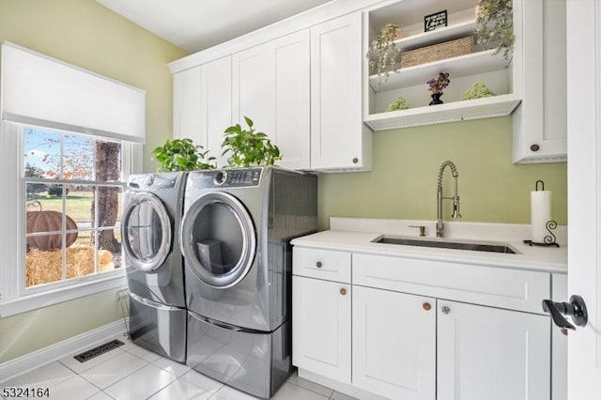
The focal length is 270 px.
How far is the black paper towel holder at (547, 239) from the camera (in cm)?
150.7
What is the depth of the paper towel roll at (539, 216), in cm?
152.1
